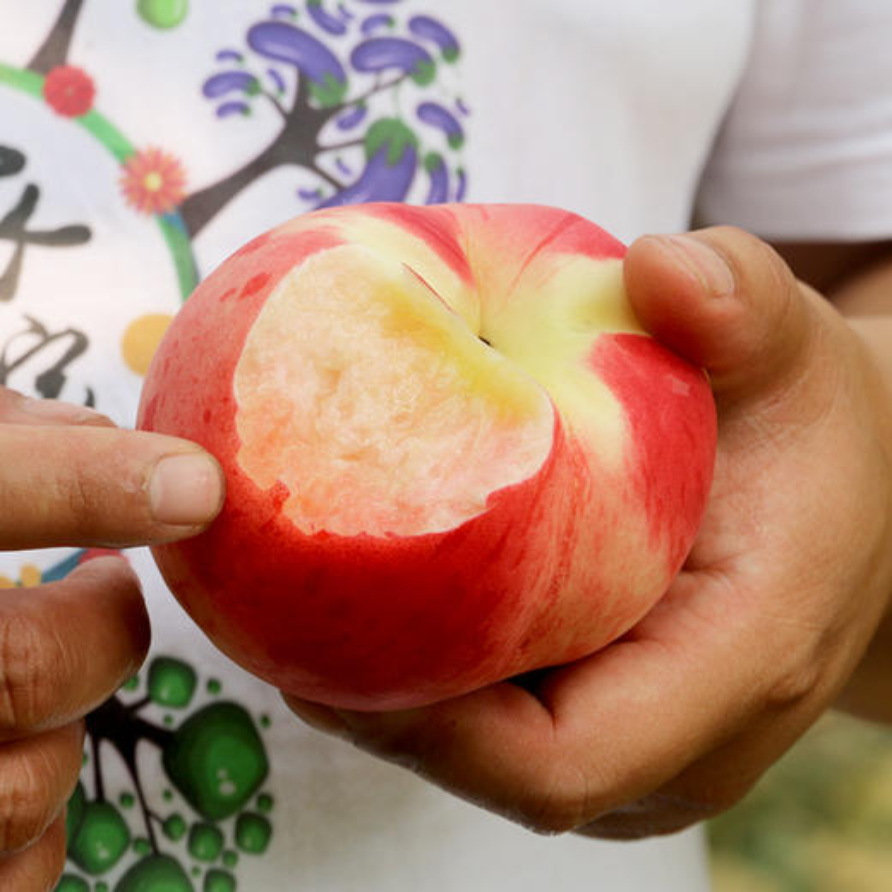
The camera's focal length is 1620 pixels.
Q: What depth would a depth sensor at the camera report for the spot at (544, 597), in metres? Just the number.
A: 0.237
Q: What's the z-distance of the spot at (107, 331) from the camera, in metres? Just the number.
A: 0.296
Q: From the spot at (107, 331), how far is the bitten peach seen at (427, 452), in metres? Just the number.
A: 0.094
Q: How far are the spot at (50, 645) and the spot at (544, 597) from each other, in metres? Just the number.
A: 0.074
